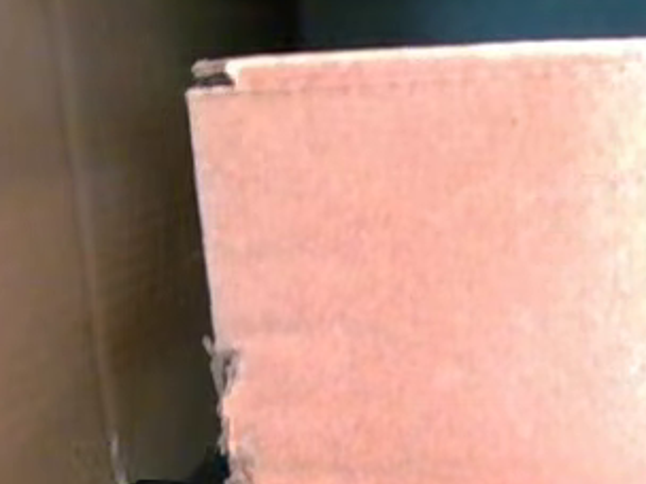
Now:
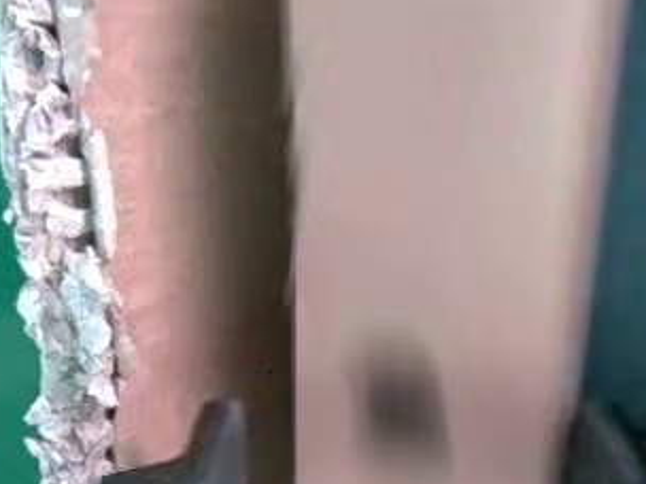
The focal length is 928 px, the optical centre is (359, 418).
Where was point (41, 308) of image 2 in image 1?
out of view
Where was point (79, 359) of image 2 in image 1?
out of view
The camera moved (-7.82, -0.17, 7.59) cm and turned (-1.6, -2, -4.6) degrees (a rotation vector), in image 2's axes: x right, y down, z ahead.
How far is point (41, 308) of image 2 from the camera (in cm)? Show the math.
In image 1: out of view, so can't triangulate
Depth ~ 14.4 cm
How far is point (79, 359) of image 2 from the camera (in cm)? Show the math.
In image 1: out of view, so can't triangulate
Depth ~ 15.0 cm
